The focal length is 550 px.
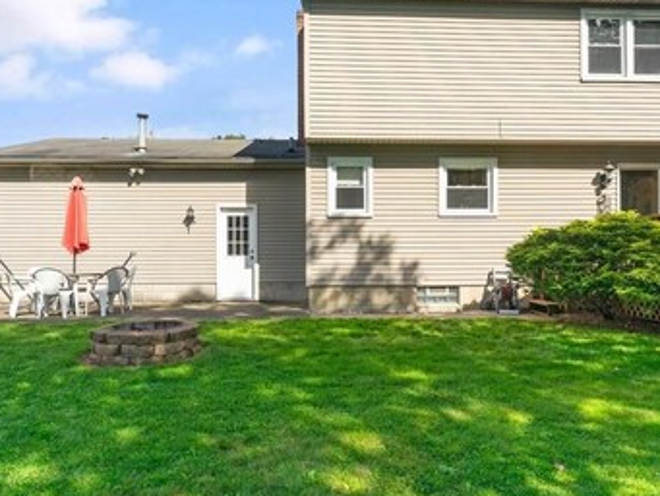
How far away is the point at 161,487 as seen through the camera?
3.25 meters

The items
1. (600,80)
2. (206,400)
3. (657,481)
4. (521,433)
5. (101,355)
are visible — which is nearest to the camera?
(657,481)

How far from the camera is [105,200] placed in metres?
13.0

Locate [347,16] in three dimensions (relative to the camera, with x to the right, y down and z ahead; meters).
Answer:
(0.35, -4.45, 10.53)

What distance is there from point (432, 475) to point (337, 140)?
798 centimetres

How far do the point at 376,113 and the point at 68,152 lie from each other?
26.0ft

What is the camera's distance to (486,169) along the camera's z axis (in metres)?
11.2

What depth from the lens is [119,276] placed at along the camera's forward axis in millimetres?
11235

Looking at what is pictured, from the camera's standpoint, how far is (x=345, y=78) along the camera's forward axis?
10.5 m

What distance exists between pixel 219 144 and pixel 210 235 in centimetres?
364

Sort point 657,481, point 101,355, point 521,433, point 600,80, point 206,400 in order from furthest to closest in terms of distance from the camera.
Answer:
point 600,80
point 101,355
point 206,400
point 521,433
point 657,481

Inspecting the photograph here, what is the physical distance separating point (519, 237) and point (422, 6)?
195 inches

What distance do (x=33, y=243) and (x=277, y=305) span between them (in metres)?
5.89

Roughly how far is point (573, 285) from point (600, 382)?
11.0ft

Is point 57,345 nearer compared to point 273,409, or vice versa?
point 273,409

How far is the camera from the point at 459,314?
1033 cm

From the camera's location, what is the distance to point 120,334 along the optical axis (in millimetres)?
6317

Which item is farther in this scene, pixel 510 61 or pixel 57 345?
pixel 510 61

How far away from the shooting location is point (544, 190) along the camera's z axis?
11.2 meters

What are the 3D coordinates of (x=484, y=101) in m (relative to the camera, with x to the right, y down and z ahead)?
(3.05, -2.87, 10.65)

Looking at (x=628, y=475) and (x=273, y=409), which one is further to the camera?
(x=273, y=409)

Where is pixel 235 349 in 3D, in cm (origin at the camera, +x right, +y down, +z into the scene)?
(-120, 129, 702)

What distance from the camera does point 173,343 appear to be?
6.39 meters
